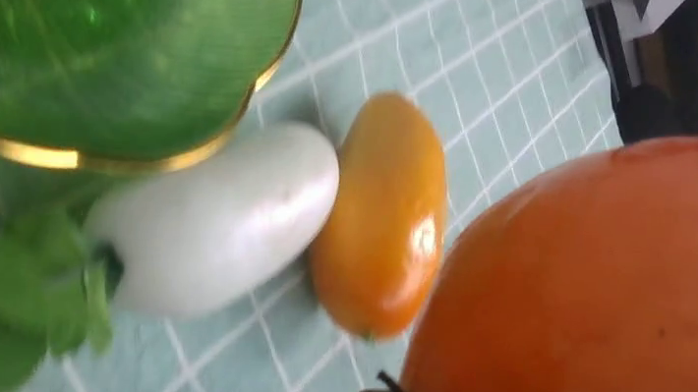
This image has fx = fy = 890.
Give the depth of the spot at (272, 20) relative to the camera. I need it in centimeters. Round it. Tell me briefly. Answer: The distance between the lens and the spot at (272, 20) is 36 cm.
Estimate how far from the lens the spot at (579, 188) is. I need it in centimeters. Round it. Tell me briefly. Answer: The spot at (579, 188) is at a depth of 11 cm.
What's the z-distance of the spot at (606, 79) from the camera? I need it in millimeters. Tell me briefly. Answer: The estimated depth of the spot at (606, 79) from the camera is 868 mm.
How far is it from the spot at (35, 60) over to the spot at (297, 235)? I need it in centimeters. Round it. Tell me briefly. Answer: The distance separating the spot at (35, 60) and the spot at (297, 235) is roughly 11 cm.
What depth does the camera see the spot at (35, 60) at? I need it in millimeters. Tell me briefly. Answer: The depth of the spot at (35, 60) is 296 mm.
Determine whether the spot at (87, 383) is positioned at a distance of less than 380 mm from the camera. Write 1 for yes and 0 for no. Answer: 1
